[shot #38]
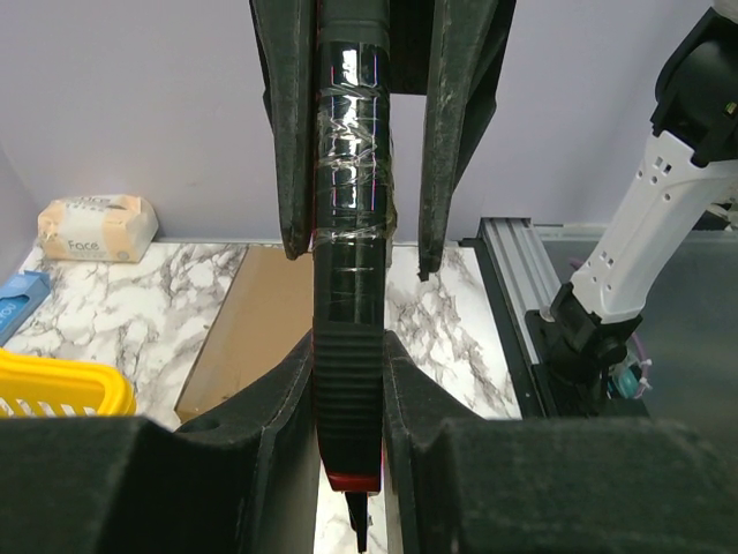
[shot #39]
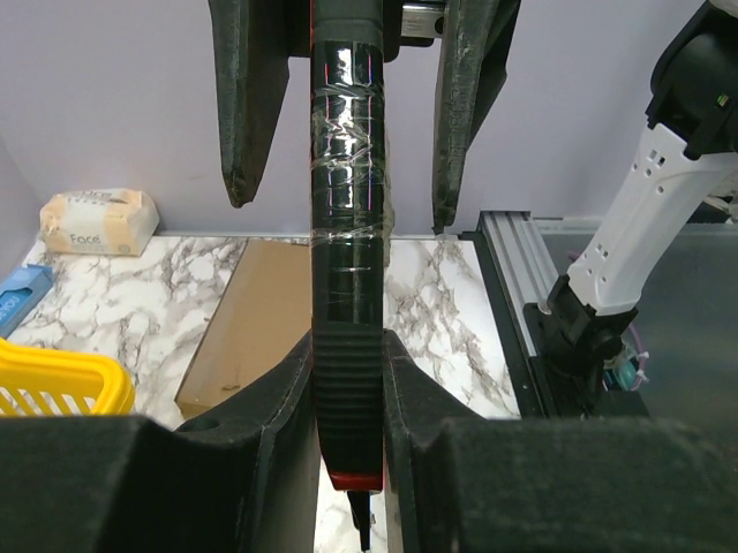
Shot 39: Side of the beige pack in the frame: left.
